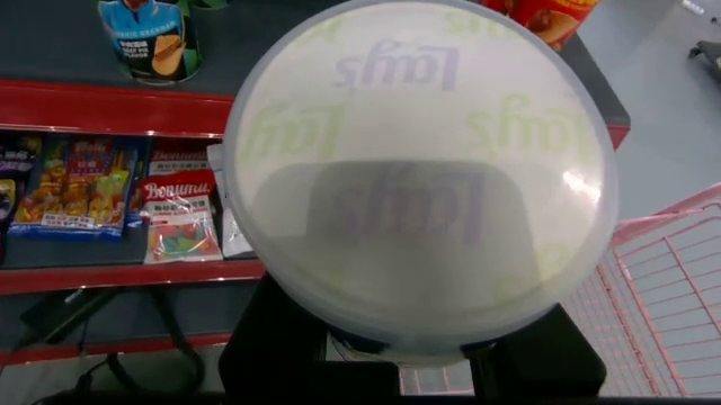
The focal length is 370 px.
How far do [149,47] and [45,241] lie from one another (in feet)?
1.71

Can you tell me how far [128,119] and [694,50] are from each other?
124.41 inches

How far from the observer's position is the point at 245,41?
36.5 cm

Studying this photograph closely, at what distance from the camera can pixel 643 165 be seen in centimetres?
181.4

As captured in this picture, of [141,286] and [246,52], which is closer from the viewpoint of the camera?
[246,52]

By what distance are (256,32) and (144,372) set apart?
3.029ft

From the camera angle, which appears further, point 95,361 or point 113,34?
point 95,361

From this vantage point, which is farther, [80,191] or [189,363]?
[189,363]

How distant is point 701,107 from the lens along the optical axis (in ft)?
6.94

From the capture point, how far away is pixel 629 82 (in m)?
2.10

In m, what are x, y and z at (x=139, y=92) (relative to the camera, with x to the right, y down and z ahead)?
(-0.183, -0.094, 0.307)

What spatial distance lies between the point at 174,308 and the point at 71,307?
218 mm

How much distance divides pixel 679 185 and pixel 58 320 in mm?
2460

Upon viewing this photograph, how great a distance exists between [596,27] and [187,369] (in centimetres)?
280.9

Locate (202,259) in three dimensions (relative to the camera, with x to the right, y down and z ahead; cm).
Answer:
(-27.8, 9.4, 65.4)

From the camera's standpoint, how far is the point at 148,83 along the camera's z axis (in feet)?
1.01

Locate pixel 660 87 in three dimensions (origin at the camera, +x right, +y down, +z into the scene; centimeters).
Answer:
(171.8, -68.5, 213.3)

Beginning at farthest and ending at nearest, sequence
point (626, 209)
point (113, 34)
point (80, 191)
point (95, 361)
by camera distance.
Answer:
point (626, 209) → point (95, 361) → point (80, 191) → point (113, 34)

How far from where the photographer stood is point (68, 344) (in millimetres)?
884

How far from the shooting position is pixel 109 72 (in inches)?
12.19

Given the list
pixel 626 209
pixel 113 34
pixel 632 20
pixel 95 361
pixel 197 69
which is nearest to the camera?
pixel 113 34

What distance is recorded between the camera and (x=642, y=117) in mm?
1985

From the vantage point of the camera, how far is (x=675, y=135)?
1.97 metres
